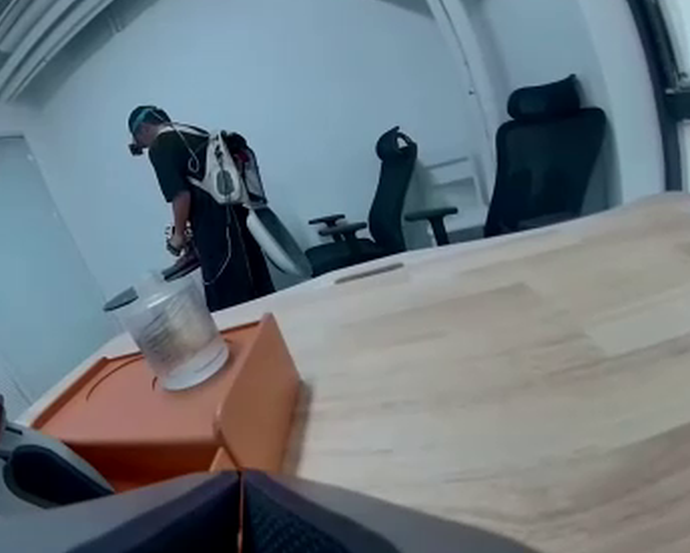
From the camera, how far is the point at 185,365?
20.4cm

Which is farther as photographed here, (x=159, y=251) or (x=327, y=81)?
(x=159, y=251)

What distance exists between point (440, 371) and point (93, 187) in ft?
8.900

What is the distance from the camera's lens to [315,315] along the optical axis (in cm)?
43.6

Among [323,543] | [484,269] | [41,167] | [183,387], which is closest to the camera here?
[323,543]

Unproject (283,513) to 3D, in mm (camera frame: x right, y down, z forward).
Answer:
(-12, 61, 64)

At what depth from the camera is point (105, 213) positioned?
1.912m

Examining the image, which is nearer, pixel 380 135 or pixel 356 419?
pixel 356 419

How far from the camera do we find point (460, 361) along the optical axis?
0.894 ft

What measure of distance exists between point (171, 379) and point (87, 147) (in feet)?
8.780

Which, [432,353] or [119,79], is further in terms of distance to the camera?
[119,79]

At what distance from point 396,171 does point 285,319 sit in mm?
1451

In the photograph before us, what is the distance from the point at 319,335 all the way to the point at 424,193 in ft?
5.952

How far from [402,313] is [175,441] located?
0.293 metres

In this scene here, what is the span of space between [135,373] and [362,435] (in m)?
0.236

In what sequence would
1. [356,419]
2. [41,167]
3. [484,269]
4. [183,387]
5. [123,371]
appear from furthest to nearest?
1. [41,167]
2. [484,269]
3. [123,371]
4. [356,419]
5. [183,387]

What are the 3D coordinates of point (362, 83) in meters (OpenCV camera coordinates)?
(0.163, -1.182, 1.808)

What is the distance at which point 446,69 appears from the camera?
1772 millimetres

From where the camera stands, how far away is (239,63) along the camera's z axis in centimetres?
173.2

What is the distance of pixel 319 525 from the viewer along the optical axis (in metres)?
0.063

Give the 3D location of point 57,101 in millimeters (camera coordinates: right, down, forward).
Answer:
(-2206, -1625, 1638)

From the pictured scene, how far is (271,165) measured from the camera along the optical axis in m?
1.947

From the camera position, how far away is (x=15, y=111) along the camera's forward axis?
55.70 inches
